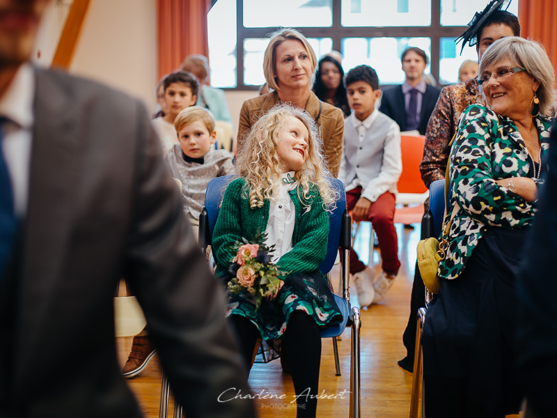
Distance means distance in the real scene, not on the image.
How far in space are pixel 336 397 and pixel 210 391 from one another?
5.98 feet

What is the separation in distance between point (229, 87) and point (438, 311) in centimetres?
703

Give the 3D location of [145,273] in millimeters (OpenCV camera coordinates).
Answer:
(-167, 81, 712)

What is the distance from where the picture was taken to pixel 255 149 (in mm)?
2352

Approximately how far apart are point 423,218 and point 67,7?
7322mm

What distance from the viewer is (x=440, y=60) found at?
8051 mm

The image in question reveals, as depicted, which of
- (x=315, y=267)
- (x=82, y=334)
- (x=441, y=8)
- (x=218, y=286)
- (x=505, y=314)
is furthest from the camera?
(x=441, y=8)

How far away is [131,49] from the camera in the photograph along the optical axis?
27.8ft

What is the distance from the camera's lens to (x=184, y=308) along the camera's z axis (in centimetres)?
71

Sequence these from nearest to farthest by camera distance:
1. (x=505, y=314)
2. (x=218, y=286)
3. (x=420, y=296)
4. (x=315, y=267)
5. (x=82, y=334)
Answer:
1. (x=82, y=334)
2. (x=218, y=286)
3. (x=505, y=314)
4. (x=315, y=267)
5. (x=420, y=296)

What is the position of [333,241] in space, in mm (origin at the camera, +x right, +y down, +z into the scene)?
(224, 132, 2313)

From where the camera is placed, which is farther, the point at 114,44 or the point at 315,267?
the point at 114,44

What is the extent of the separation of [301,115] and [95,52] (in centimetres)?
701

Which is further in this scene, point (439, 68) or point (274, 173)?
point (439, 68)

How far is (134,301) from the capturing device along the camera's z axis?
90.8 inches

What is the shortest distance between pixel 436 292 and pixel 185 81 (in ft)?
8.57

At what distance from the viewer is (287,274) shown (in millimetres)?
2043

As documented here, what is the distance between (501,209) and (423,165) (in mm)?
906

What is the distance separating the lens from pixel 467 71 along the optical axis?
5.27 m

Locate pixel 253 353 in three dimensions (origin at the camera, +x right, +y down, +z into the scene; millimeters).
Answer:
(-86, 505, 1978)

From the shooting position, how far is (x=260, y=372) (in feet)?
8.69

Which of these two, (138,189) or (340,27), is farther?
(340,27)

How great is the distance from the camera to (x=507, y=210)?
1793mm
